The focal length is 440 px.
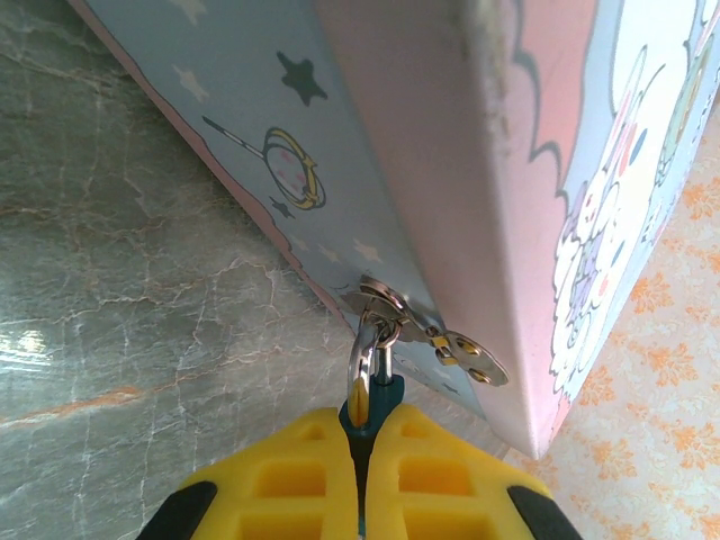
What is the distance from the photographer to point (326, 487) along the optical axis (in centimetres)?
6.3

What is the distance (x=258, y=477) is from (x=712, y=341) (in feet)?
2.14

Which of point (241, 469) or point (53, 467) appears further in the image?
point (53, 467)

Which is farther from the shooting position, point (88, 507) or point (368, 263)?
point (88, 507)

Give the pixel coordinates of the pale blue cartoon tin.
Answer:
(428, 135)

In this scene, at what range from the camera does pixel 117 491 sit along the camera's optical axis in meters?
0.14

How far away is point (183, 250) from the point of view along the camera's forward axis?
0.12 meters

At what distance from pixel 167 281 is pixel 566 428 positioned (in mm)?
618

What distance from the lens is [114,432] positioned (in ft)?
0.43

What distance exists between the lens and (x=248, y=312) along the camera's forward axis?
0.485 feet

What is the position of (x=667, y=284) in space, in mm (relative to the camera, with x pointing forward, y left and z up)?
(573, -409, -17)

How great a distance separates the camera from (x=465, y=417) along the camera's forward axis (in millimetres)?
366

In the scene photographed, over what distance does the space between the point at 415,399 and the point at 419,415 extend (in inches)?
7.86

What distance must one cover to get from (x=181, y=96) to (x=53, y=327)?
0.222 feet

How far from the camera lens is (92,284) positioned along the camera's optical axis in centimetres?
10.8

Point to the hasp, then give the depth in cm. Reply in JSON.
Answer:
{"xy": [433, 332], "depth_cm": 9.3}

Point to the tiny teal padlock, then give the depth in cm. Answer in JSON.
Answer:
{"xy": [372, 407], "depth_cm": 8.9}

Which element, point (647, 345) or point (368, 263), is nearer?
point (368, 263)

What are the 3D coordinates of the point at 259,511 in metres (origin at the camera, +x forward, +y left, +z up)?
(0.058, 0.013, -0.032)

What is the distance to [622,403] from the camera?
0.57 m
